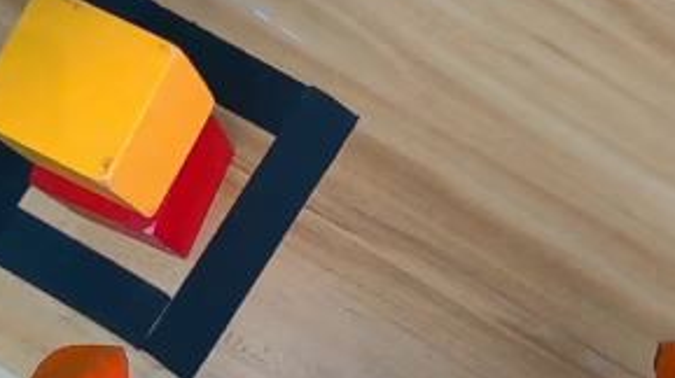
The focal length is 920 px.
Find the true width of the yellow cube at 94,96.
(a) 76 millimetres
(b) 35 millimetres
(c) 51 millimetres
Answer:
c
How far does the camera sit from the yellow cube at 94,96?
(a) 220 millimetres
(b) 1790 millimetres
(c) 442 millimetres
(d) 890 millimetres
Answer:
a
